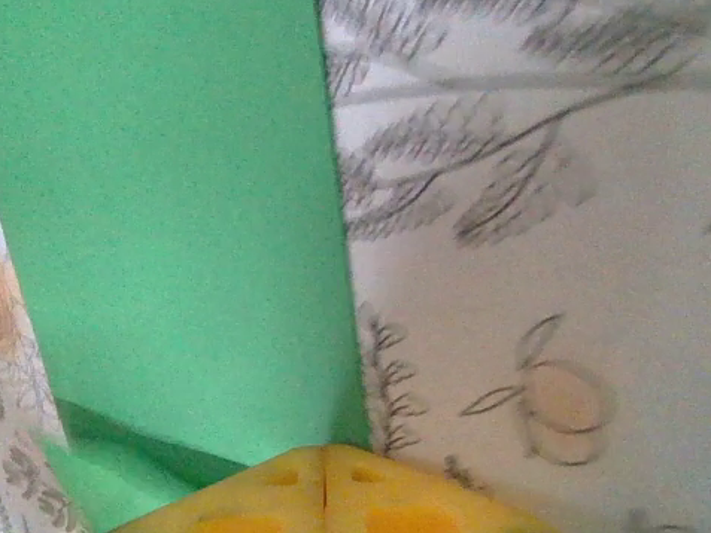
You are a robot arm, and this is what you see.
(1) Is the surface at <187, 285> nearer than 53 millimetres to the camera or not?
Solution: no
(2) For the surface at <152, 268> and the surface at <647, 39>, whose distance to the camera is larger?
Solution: the surface at <152, 268>
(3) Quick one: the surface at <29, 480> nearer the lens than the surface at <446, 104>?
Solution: no
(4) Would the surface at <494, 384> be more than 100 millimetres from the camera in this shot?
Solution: no
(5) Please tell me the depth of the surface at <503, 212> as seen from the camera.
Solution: 67 millimetres
